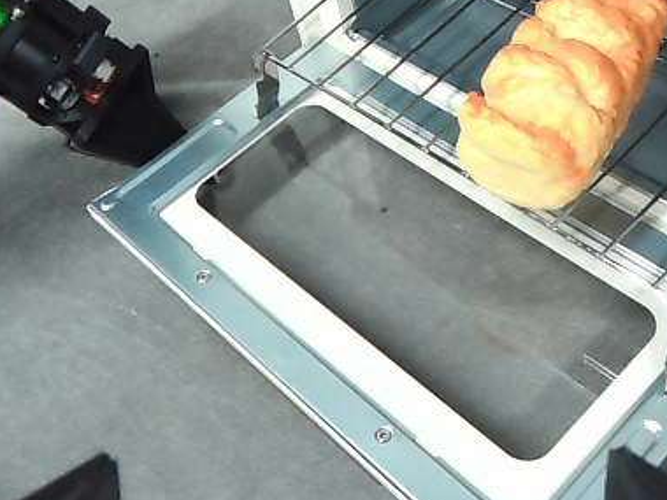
Quick one: fingertip distance to the bread at (564, 86)?
approx. 213 mm
what's the forward distance to the oven from the fingertips along the gripper's pointing direction
approx. 242 mm
Determine the left-right offset of the oven from the fingertips.
right by 56 mm
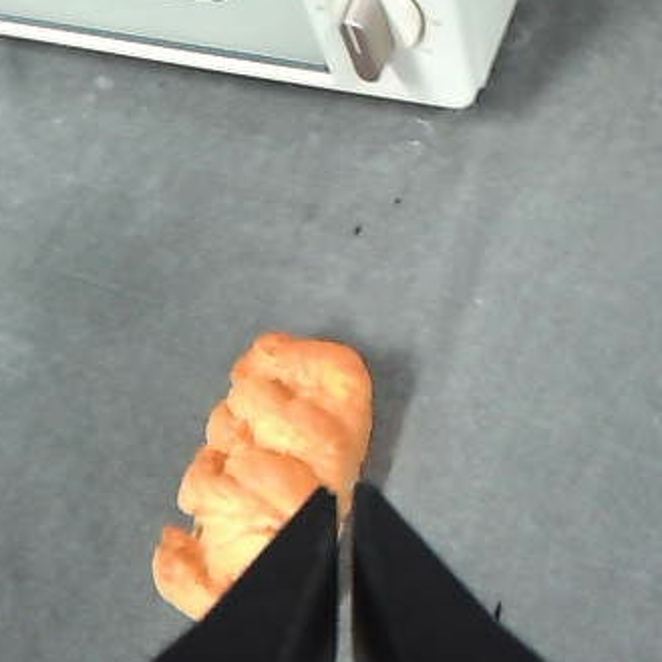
Quick one: fingertip distance to the bread?
approx. 199 mm
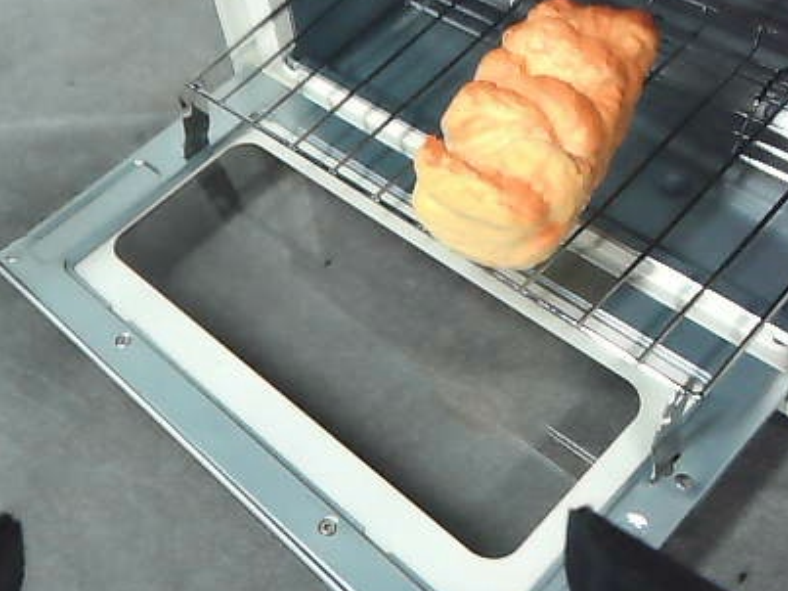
Quick one: fingertip distance to the bread?
approx. 205 mm
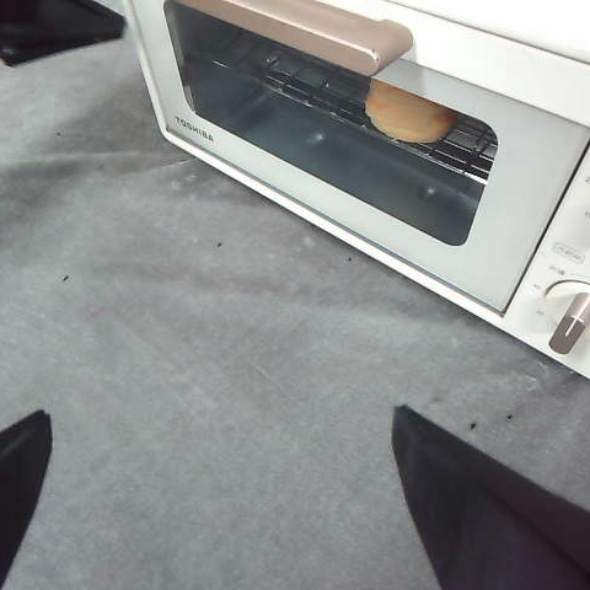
Quick one: fingertip distance to the oven?
approx. 404 mm
